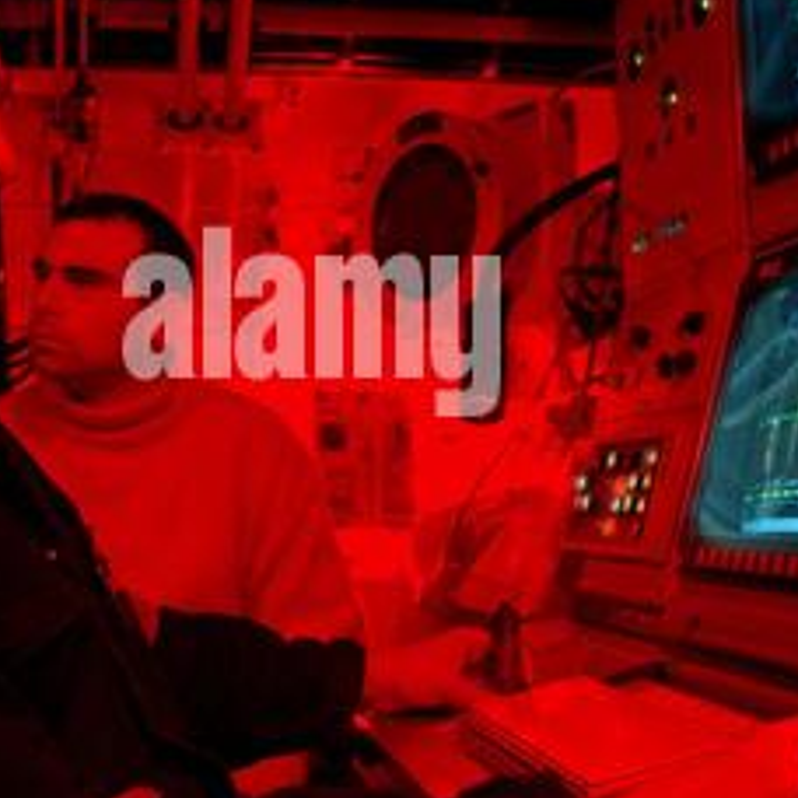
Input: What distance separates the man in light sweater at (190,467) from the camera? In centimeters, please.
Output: Roughly 200.0 cm.
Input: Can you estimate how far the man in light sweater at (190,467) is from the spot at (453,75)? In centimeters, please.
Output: About 84.8 cm.
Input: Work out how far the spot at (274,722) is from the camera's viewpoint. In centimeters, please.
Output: Somewhere near 135.8 cm.
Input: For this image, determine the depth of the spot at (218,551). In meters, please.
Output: 1.948 m from the camera.
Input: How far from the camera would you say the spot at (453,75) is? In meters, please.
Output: Depth: 2.407 m.
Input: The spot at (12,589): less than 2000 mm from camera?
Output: Yes
